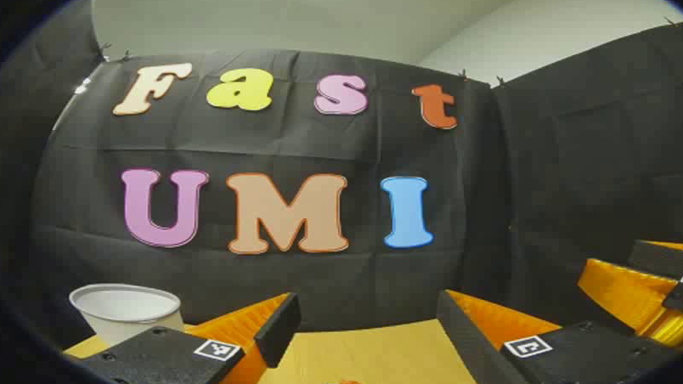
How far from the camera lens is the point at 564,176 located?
0.71 m

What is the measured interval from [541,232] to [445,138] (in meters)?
0.55

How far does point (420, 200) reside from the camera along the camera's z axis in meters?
0.89

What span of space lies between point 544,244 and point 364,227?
634 millimetres

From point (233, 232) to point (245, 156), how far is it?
27.0 centimetres

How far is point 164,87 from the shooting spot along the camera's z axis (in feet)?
2.67

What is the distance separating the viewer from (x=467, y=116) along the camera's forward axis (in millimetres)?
1020

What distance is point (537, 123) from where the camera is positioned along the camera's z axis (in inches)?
33.16

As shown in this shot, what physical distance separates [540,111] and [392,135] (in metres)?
0.64

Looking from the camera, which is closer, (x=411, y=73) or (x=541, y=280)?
(x=541, y=280)

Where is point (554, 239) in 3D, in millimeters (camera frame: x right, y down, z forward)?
(706, 184, 692)

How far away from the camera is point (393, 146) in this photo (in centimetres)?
93.4

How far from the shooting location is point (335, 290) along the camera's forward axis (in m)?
0.80

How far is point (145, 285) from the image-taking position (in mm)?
653

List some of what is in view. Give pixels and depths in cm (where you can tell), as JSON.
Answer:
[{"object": "white garbage bin", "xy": [124, 307]}, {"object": "worktop", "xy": [394, 367], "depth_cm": 57.6}]

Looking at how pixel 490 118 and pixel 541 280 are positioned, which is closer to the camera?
pixel 541 280

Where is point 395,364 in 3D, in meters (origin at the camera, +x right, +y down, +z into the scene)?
(0.133, 0.534, 0.587)
